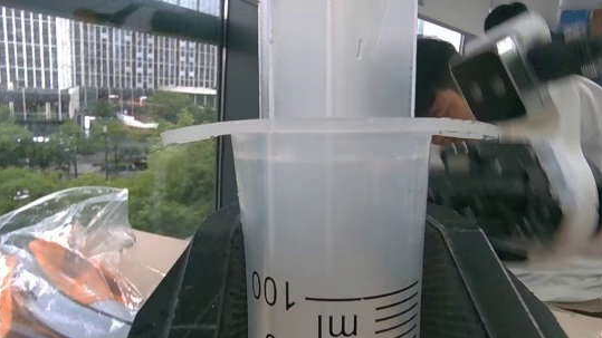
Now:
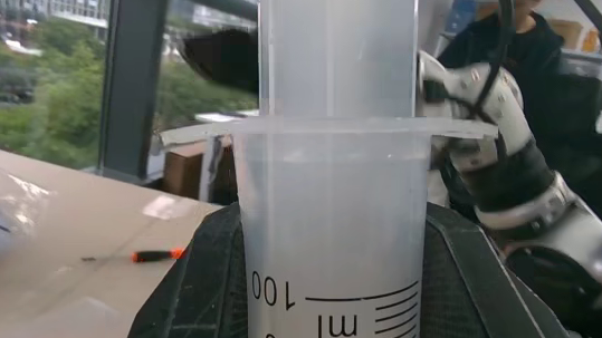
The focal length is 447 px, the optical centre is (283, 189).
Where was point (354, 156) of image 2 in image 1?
moved
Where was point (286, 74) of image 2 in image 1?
moved
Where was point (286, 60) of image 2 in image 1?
moved
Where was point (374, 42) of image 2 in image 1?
moved
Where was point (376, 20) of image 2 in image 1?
moved
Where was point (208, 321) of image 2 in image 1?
on the gripper
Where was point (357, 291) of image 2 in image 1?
moved
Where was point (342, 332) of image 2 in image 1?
moved
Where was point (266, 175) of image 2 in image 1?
moved
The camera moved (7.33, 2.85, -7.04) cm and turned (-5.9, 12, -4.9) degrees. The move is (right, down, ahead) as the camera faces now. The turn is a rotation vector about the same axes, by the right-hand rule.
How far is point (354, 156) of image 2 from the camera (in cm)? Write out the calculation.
Same point in image 1: it moved, so can't triangulate
Depth by eye ≈ 7.1 cm
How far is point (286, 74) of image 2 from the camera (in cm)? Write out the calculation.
Same point in image 1: it moved, so can't triangulate
Depth by eye ≈ 7.7 cm
